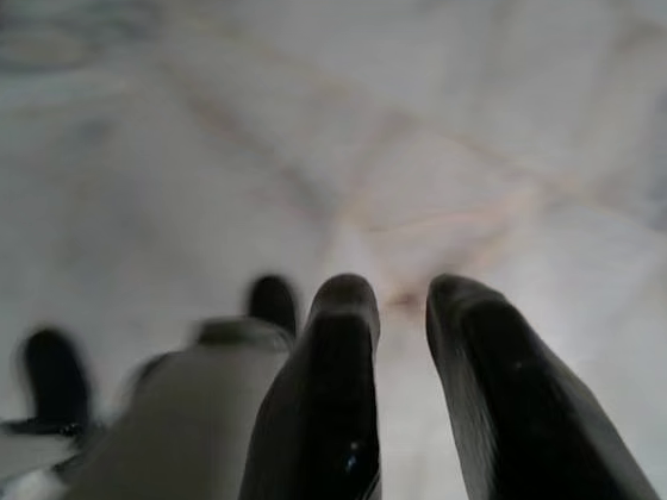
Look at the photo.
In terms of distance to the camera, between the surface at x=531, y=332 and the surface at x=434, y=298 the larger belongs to the surface at x=434, y=298.
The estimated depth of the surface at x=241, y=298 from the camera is 63.5 cm.
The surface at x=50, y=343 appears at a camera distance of 61.6 cm.
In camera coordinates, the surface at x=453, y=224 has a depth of 63.8 cm.
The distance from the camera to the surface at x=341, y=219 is 63.1 cm.
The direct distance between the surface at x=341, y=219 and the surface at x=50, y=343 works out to 39.8 cm.
